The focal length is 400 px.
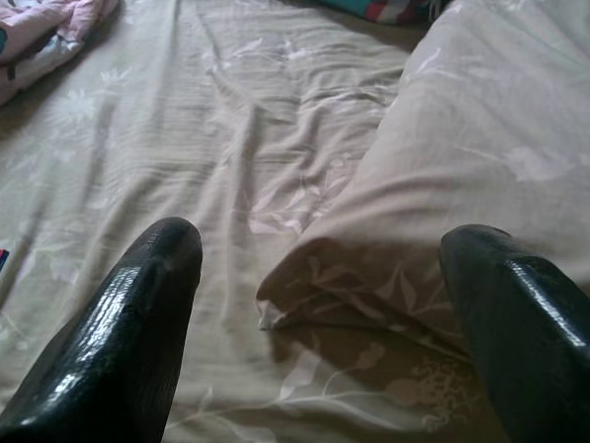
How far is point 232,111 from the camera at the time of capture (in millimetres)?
623

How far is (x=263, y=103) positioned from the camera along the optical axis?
63.5 centimetres

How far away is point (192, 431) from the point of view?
329 mm

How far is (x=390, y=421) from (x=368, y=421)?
1.9 centimetres

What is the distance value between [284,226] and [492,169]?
0.23 meters

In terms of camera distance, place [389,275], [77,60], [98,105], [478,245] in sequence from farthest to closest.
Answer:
[77,60], [98,105], [389,275], [478,245]

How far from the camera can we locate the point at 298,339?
37.4 centimetres

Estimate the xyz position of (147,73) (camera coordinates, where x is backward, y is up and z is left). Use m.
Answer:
(-0.690, 0.257, 0.257)

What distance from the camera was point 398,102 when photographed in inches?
20.18

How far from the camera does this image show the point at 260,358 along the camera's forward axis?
0.37 meters

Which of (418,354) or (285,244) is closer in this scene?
(418,354)

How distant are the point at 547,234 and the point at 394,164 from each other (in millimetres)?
142

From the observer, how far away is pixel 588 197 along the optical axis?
1.105ft

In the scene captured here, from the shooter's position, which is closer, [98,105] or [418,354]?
[418,354]

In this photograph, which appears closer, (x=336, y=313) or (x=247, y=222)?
(x=336, y=313)

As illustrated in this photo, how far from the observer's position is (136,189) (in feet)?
1.67

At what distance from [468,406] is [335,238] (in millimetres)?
187

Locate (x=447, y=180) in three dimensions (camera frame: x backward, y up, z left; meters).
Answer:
(-0.360, 0.037, -0.138)

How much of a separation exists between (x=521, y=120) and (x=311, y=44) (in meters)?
0.46

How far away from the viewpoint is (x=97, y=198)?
500 mm

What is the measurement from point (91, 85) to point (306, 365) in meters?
0.59

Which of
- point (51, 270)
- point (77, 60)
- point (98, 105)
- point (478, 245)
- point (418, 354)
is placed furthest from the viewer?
point (77, 60)

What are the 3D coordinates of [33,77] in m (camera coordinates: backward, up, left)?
(-0.641, 0.235, 0.427)
